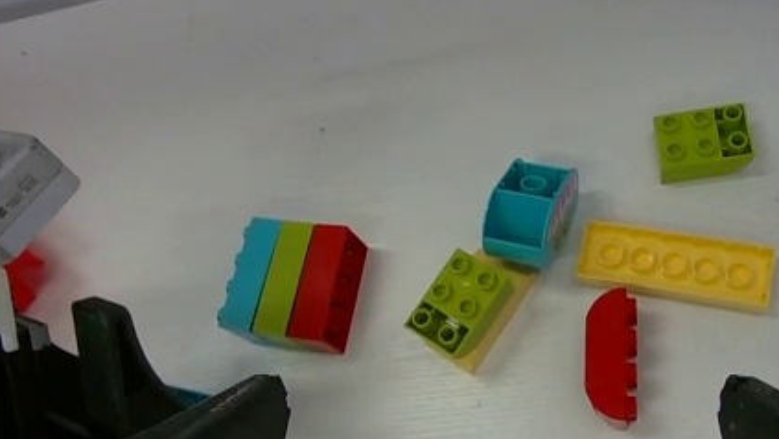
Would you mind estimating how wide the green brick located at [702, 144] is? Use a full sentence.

The true width of the green brick located at [702, 144] is 4.6 centimeters.

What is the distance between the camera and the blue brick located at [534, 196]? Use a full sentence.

The range from the camera to the blue brick located at [534, 196] is 34.6 centimeters.

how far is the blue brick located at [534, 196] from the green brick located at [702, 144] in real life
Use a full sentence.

The green brick located at [702, 144] and the blue brick located at [534, 196] are 9.5 centimeters apart.

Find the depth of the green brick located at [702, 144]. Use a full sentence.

Along the camera's viewing axis, the green brick located at [702, 144] is 37.0 centimeters out.

